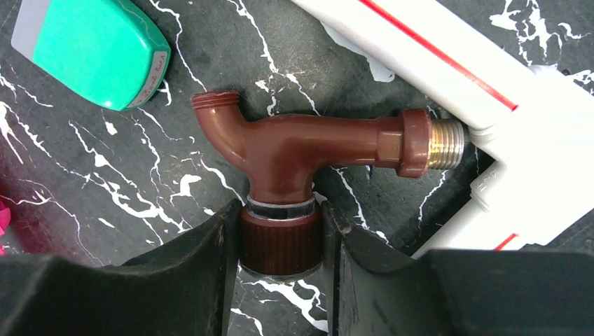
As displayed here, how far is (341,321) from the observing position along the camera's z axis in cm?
9.4

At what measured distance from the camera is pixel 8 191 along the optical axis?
0.587 feet

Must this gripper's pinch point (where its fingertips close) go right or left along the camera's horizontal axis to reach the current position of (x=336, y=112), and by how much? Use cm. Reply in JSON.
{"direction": "right", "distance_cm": 2.5}

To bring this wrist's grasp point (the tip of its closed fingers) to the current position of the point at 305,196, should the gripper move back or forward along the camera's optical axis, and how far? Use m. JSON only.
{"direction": "back", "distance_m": 0.027}

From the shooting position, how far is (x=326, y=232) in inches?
5.03

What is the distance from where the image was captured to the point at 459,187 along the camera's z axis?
139 millimetres

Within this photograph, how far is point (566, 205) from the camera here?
0.106 m

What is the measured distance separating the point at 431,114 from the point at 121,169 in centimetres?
15.7

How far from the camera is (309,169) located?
12.0 cm

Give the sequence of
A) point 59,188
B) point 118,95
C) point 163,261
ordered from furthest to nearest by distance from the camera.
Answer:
point 59,188 > point 118,95 > point 163,261

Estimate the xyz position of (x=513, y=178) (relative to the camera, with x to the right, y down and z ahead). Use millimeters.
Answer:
(78, 3, 108)

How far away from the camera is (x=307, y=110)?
0.136 m

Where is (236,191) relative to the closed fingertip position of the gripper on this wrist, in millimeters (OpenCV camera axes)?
(-24, -7, 7)

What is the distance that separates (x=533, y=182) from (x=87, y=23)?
0.573ft

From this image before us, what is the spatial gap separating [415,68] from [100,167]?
16.2cm

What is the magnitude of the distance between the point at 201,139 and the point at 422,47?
4.12 inches

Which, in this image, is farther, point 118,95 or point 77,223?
point 77,223

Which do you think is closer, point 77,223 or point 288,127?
point 288,127

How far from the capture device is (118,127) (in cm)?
15.3

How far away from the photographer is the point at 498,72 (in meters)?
0.095

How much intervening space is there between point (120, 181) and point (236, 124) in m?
0.087

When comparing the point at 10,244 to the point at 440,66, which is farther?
the point at 10,244

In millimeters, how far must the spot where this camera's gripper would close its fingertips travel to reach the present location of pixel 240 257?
32

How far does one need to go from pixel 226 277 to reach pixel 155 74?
0.090 metres

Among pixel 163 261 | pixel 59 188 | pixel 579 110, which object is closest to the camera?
pixel 163 261

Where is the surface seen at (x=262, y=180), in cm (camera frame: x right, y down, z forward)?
(-1.4, 0.4, 12.1)

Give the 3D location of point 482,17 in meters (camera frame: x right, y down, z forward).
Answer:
(0.070, -0.058, 0.114)
